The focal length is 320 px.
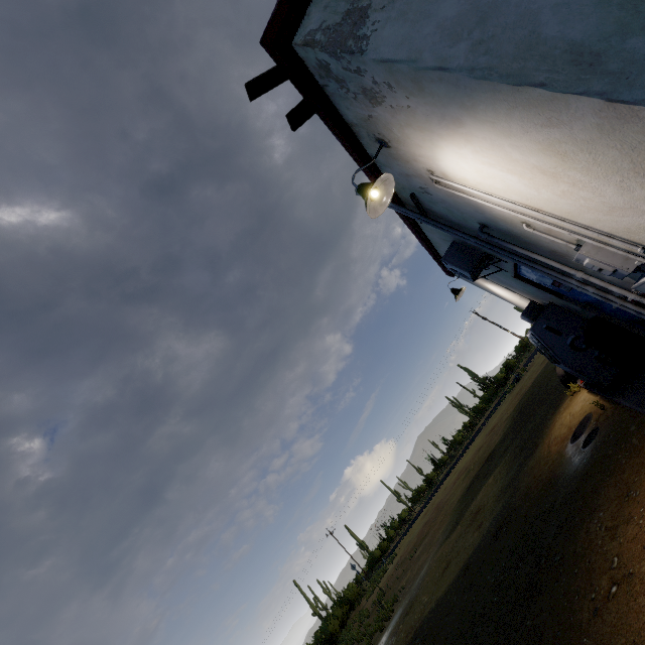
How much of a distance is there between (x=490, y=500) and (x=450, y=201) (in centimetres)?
1001

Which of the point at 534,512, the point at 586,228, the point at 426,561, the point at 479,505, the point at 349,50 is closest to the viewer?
the point at 349,50

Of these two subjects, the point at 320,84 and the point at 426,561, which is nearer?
the point at 320,84

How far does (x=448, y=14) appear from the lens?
193 centimetres

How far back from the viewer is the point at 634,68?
147cm

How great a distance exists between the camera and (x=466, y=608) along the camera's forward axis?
19.2ft

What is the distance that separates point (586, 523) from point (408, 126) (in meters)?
4.68

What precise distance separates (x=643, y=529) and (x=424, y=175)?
12.7 feet

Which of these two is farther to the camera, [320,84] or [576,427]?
[576,427]

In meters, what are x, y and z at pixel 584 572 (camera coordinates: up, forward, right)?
(-2.50, 3.22, 2.61)

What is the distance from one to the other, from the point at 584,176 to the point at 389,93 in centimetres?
149

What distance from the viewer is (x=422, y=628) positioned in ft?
26.2

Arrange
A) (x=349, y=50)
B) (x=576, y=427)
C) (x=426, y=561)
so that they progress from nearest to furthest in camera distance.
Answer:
(x=349, y=50), (x=576, y=427), (x=426, y=561)

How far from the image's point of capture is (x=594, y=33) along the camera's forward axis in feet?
5.11

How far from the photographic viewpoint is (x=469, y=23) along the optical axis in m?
1.87

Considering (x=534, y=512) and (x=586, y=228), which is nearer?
(x=586, y=228)

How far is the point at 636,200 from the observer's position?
2.07m

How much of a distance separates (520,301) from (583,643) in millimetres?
6697

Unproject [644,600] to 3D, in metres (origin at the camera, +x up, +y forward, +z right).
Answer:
(-1.99, 2.31, 2.30)

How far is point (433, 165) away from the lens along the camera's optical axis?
325 centimetres

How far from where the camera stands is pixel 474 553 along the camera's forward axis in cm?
796

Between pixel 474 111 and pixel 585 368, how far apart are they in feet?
18.2

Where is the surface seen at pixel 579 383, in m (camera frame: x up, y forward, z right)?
(-1.44, 7.62, 6.09)
